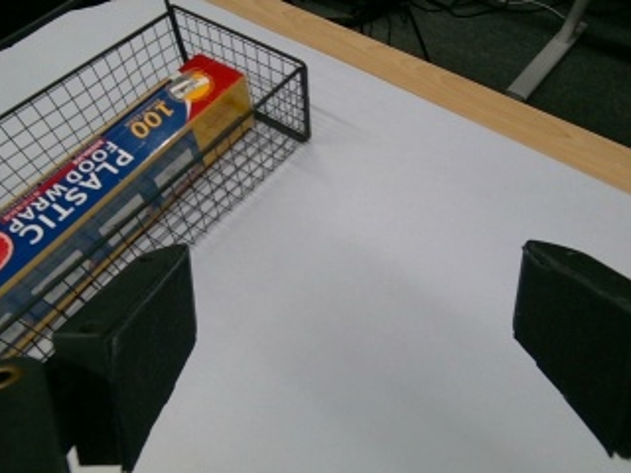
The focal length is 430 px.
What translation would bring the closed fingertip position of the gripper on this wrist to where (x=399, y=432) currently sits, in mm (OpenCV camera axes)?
(40, 110, 141)

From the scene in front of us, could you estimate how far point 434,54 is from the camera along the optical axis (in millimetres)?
1530

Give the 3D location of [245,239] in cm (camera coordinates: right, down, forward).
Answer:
(-5.3, 0.2, 32.5)

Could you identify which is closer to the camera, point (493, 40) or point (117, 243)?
point (117, 243)

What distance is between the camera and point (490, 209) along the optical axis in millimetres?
334

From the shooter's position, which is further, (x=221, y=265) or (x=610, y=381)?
(x=221, y=265)

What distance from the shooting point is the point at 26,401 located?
5.4cm

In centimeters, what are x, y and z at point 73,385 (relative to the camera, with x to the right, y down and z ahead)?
(-3.6, 2.2, 6.3)

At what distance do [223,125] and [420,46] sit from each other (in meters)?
1.436

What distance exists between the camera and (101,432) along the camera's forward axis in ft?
0.212

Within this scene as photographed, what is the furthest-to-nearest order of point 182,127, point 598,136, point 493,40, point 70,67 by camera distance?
1. point 493,40
2. point 70,67
3. point 598,136
4. point 182,127

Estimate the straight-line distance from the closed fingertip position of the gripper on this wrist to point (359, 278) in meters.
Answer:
0.196

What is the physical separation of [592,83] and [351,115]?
4.657 ft

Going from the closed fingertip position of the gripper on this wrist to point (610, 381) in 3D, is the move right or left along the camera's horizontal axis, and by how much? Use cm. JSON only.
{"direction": "right", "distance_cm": 3.9}

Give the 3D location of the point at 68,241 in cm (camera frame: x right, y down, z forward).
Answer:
(-15.3, 0.3, 26.6)

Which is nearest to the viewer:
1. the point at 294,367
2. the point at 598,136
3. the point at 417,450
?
the point at 417,450

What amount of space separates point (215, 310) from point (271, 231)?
0.238 ft

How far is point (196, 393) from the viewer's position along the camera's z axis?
267mm

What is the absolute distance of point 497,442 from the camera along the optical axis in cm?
25.0

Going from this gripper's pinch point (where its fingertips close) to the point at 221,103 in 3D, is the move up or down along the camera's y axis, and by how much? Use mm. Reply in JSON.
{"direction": "up", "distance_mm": 109}

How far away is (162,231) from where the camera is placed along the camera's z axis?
33.1 centimetres

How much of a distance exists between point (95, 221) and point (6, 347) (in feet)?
0.311

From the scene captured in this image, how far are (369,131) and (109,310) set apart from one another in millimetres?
339

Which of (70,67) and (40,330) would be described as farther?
(70,67)

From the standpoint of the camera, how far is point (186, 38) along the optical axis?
1.521 ft

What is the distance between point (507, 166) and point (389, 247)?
0.131 meters

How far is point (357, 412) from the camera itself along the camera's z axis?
0.259 metres
